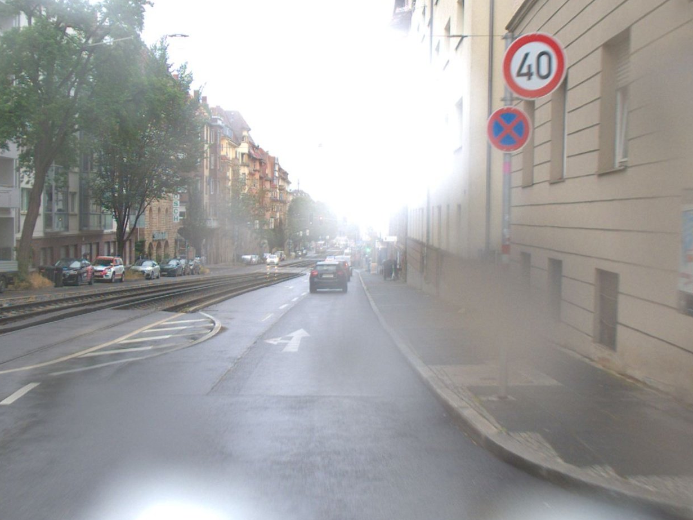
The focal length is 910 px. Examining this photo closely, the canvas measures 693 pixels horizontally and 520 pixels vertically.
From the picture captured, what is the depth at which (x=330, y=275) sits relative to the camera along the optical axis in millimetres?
42420

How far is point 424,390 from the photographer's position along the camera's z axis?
32.2 ft

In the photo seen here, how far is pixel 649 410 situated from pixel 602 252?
419 cm

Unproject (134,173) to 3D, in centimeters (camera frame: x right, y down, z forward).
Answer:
(-1465, -573, 6214)

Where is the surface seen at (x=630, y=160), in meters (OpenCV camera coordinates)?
(3.31, -1.10, 10.83)

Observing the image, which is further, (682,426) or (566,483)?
(682,426)

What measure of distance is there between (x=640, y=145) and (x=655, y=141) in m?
0.51

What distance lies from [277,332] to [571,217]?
632cm

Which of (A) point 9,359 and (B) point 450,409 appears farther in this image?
(A) point 9,359

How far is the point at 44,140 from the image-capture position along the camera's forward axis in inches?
1681

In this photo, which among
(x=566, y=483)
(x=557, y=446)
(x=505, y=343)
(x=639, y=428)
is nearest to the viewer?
(x=566, y=483)

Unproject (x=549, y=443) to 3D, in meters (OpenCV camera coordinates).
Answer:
(1.47, 1.27, 6.72)

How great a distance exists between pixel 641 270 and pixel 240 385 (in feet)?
15.3

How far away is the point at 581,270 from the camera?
42.7 ft

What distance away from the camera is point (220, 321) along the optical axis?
20.2 m

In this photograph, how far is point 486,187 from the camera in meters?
23.8

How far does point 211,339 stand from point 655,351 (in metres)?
8.32

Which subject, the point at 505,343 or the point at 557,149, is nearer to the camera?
the point at 505,343

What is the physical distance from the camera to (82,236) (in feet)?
214

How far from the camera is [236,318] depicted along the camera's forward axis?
21421mm

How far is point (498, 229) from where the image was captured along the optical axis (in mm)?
23829

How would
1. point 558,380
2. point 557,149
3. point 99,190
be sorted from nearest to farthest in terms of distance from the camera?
point 558,380 < point 557,149 < point 99,190

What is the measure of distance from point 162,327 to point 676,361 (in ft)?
38.2
